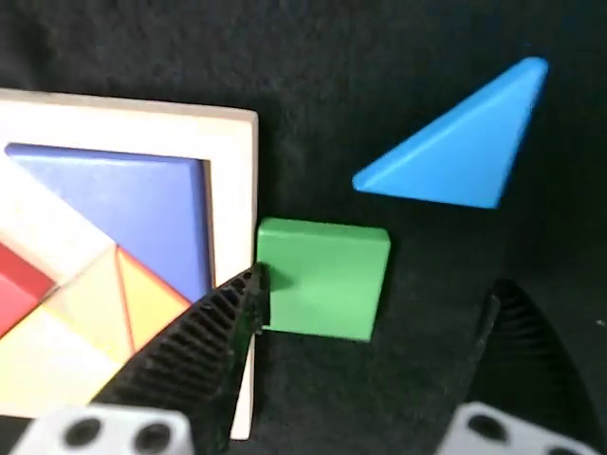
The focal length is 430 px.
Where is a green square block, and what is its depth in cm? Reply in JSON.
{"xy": [322, 279], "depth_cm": 12.3}
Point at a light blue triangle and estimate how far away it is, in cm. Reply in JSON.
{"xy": [465, 153], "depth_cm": 9.8}
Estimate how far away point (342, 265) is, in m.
0.12
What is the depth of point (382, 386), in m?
0.15
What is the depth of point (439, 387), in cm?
15.1
